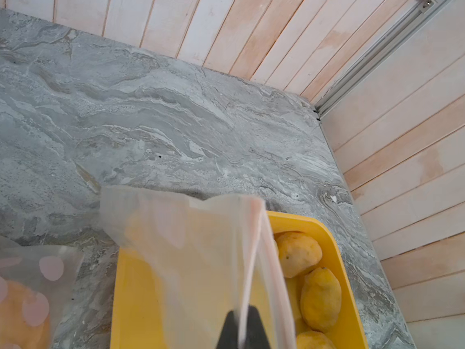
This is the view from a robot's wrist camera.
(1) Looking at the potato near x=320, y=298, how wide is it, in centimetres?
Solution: 5.9 centimetres
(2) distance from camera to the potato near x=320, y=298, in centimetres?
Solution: 40.3 centimetres
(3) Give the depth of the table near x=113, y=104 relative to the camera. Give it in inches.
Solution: 17.6 inches
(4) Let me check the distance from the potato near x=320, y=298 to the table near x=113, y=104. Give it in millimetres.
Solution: 428 millimetres
